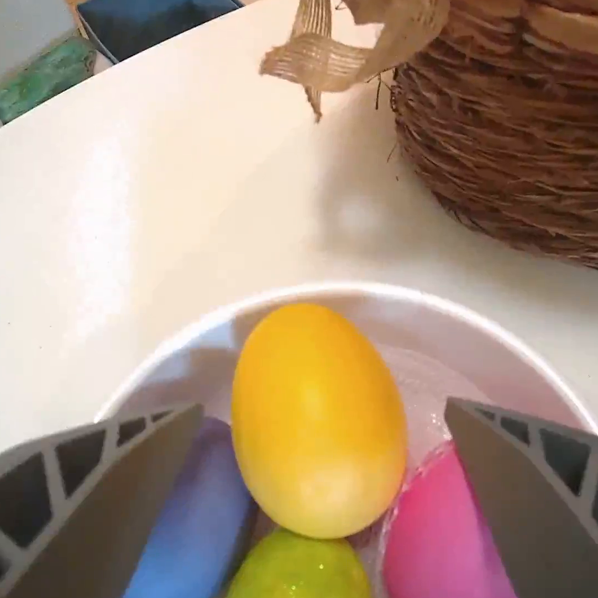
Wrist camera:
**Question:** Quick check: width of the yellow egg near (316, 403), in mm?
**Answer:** Approximately 39 mm.

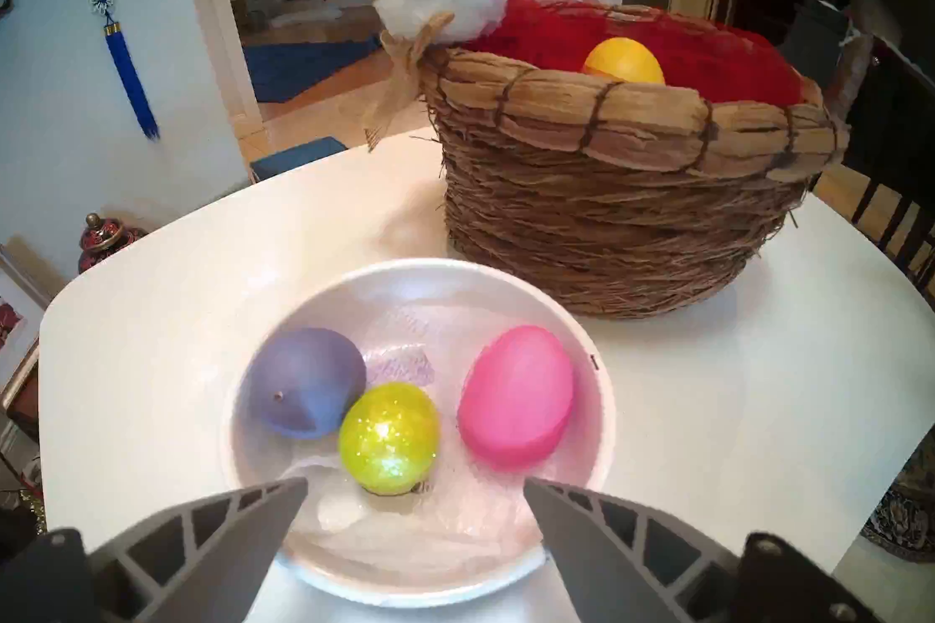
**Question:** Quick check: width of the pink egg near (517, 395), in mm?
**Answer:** Approximately 37 mm.

